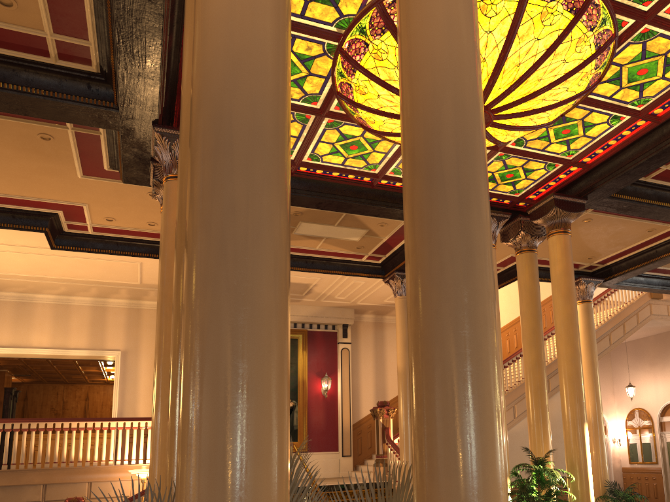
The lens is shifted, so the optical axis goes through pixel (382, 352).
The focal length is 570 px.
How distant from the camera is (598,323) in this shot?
55.3 ft

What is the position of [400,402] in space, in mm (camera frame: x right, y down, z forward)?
(433, 1033, 11728)

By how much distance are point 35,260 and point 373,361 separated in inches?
358

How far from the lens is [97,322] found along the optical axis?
47.4 ft

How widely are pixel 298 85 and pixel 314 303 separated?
31.7ft

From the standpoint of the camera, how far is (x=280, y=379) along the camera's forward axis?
1814 mm

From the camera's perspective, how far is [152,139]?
21.9 feet

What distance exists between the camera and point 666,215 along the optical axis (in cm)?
960

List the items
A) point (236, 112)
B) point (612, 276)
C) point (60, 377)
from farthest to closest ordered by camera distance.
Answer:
1. point (60, 377)
2. point (612, 276)
3. point (236, 112)

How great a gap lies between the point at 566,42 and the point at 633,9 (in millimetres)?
726

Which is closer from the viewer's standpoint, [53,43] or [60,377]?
[53,43]

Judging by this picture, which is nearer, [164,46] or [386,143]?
[164,46]

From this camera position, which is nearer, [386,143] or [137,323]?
[386,143]

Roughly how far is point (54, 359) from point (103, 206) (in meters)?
6.97

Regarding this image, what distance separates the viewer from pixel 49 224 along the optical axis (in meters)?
9.40

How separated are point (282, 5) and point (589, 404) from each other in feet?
39.2

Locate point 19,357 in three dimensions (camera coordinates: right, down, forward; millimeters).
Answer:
(-8953, 140, 14156)

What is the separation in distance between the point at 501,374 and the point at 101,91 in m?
6.46

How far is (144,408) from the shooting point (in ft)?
47.6

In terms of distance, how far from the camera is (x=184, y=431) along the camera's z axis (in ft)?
5.68

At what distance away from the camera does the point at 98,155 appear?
7630mm

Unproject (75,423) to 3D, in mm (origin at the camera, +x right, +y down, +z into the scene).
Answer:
(-5592, 1322, 10490)

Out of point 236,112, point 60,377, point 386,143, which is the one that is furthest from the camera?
point 60,377
